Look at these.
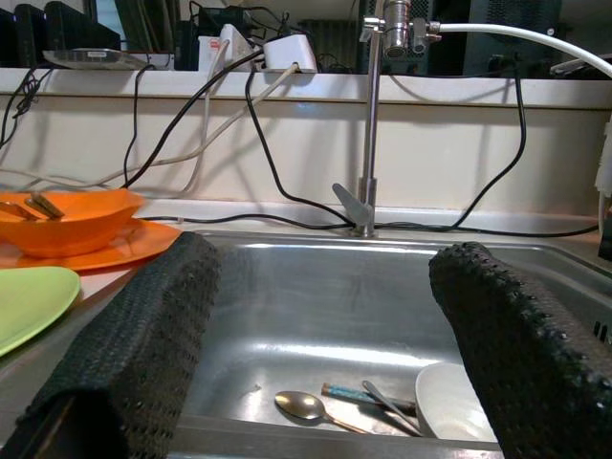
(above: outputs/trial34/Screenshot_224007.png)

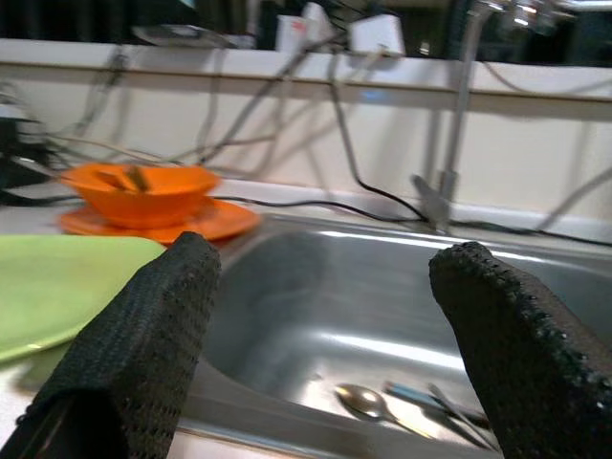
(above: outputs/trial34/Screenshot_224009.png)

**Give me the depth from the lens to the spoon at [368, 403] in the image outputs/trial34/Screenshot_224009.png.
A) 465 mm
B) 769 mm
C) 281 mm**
A

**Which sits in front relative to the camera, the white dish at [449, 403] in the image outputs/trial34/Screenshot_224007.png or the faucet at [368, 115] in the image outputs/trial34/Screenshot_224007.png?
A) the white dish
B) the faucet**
A

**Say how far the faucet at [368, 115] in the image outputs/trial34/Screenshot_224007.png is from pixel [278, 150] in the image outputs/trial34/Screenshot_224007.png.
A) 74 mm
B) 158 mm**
B

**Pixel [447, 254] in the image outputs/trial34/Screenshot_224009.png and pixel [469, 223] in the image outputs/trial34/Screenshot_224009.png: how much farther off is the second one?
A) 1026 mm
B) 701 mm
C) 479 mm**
C

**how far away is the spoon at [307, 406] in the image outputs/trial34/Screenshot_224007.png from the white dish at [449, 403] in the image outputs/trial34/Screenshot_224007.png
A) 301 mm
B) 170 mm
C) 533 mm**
B

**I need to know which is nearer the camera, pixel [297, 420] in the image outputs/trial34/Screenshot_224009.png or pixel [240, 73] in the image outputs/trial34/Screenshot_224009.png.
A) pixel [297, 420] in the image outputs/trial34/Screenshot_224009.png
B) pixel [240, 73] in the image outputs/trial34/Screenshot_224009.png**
A

